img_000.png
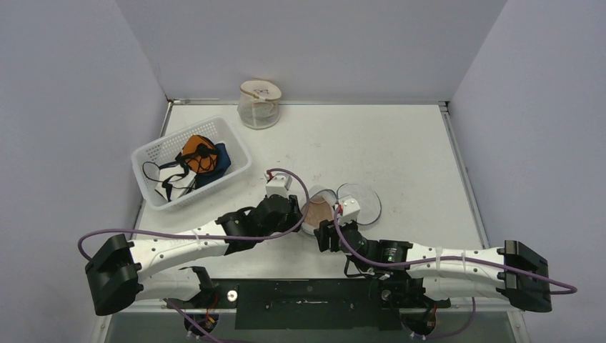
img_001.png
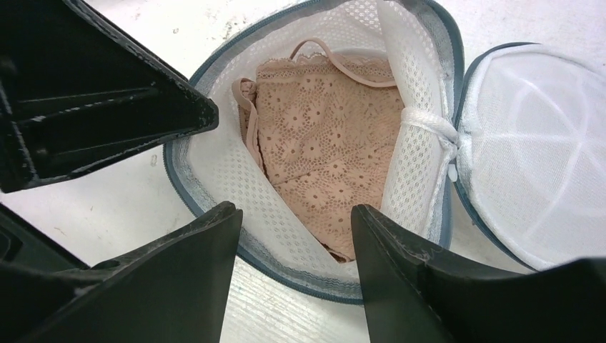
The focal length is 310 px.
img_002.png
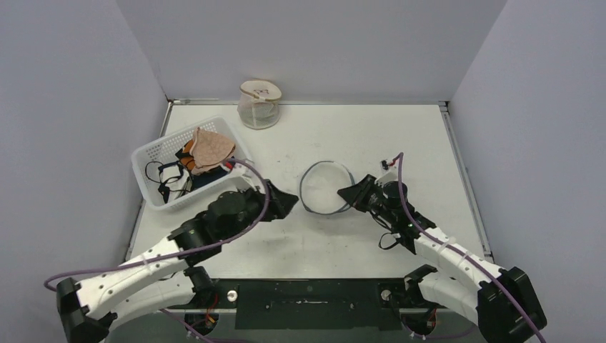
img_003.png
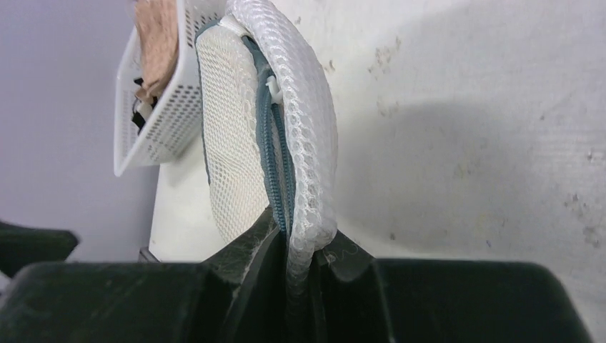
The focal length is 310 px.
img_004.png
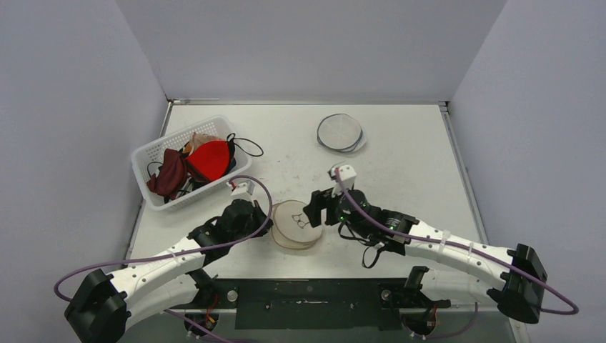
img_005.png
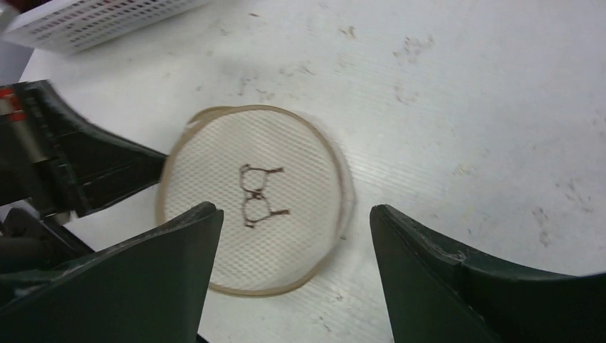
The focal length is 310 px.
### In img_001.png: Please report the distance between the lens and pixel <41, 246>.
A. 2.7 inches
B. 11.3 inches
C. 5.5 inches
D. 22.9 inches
B

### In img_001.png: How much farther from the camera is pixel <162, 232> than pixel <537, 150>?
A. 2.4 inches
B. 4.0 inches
A

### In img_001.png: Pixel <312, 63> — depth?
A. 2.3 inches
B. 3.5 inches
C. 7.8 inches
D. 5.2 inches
C

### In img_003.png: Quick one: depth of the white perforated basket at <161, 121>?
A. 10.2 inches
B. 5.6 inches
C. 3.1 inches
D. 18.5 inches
D

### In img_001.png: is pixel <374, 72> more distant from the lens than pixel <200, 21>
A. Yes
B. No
B

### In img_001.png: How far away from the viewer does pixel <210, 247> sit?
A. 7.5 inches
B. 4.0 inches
B

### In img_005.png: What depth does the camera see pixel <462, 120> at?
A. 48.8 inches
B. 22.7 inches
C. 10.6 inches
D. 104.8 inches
C

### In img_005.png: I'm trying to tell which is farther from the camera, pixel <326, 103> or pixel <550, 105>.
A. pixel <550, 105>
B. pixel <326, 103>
B

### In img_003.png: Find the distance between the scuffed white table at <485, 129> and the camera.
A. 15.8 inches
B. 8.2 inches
B

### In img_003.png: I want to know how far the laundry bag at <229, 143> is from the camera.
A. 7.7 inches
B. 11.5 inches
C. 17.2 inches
A

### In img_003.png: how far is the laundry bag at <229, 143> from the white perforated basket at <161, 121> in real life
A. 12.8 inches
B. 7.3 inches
A

